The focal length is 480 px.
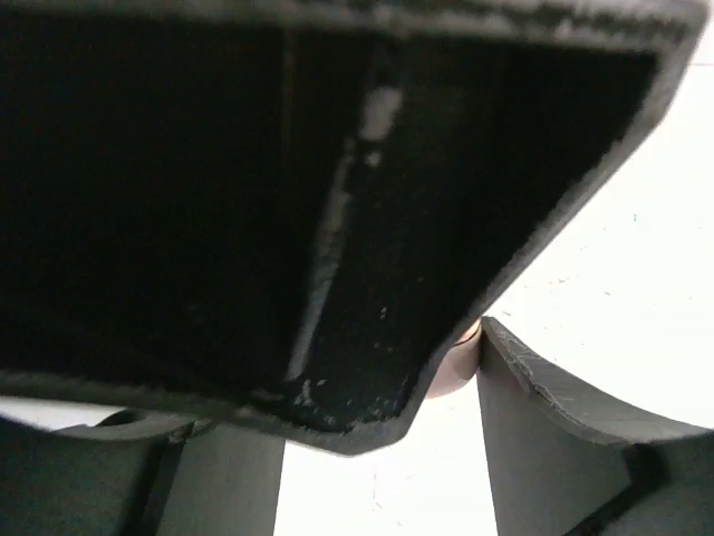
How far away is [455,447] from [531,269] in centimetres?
13.5

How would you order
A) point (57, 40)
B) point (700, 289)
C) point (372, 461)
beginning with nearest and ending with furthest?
point (57, 40) < point (700, 289) < point (372, 461)

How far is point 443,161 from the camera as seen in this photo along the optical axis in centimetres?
5.1

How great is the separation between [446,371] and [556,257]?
19.6cm

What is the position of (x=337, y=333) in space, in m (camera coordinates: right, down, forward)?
(-0.002, 0.009, 0.064)

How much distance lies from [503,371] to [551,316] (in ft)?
0.717

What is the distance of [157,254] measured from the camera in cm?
4.7

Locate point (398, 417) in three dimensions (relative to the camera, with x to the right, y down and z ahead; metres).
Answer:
(0.007, 0.026, 0.084)

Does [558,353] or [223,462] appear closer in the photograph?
[223,462]

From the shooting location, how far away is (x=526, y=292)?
11.93 inches

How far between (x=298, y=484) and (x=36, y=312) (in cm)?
37.6

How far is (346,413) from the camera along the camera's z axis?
77 millimetres

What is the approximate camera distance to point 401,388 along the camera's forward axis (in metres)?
0.078

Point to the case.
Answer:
(460, 363)

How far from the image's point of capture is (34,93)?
37mm

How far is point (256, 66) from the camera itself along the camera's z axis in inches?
1.59

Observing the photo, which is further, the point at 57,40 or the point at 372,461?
the point at 372,461

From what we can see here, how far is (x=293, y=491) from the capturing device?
0.382 metres
